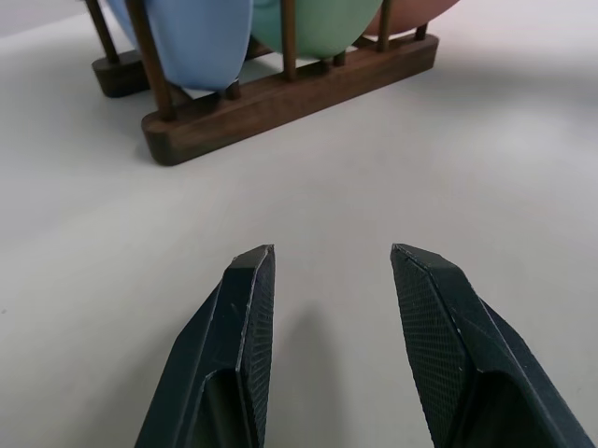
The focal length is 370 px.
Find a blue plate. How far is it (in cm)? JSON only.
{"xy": [200, 35], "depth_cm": 16.2}
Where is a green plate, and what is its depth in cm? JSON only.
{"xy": [329, 25], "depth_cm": 20.9}
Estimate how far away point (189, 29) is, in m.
0.16
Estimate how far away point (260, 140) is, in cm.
22.2
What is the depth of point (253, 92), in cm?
21.7
